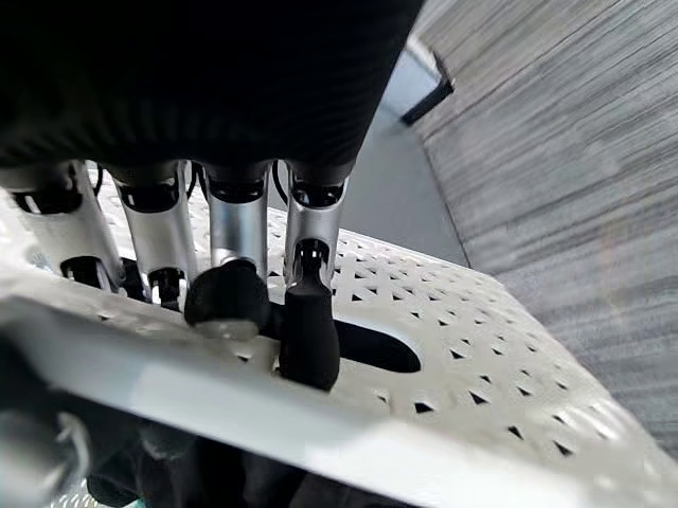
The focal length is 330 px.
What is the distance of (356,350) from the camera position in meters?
0.138

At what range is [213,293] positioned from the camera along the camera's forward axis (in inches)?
3.09

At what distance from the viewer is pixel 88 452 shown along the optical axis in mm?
66

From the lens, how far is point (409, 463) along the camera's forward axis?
0.219ft

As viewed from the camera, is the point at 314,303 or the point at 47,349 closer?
the point at 47,349

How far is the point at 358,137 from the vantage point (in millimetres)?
66

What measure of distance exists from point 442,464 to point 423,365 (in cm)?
6.6

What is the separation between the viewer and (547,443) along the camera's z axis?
98 mm

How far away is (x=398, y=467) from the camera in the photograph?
66 mm

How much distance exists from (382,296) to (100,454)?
13.5 centimetres

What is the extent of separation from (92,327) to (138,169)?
34 millimetres

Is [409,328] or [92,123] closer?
[92,123]

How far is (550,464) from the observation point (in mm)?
87

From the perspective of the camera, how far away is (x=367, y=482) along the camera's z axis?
0.205 feet

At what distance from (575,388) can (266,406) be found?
14.6cm

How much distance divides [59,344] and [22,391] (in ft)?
0.054

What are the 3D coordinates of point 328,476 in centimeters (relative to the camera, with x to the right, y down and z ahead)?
(0.1, 3.8, 6.2)

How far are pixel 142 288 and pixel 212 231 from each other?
0.094 ft

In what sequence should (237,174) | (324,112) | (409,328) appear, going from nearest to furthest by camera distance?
(324,112) < (237,174) < (409,328)

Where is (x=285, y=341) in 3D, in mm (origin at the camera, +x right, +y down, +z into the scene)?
(-9, 17, 80)

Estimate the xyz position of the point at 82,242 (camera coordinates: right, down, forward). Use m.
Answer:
(-0.059, -0.007, 0.082)

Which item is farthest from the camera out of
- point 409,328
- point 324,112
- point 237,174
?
point 409,328
